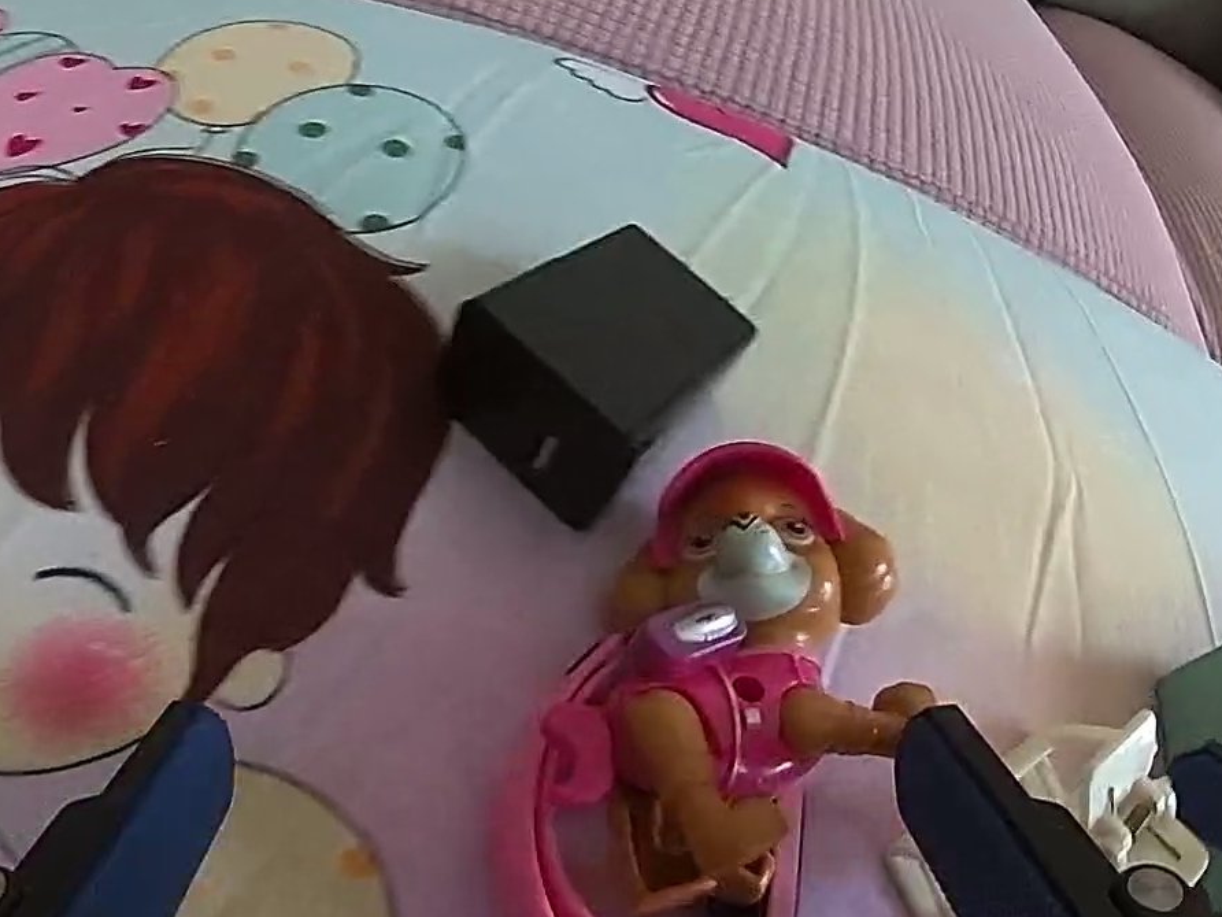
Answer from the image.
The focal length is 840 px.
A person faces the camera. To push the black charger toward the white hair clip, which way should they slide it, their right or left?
left
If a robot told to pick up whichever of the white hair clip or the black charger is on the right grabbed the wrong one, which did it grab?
the black charger
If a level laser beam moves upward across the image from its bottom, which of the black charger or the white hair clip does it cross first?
the white hair clip
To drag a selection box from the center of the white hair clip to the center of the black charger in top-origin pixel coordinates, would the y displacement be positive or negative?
negative
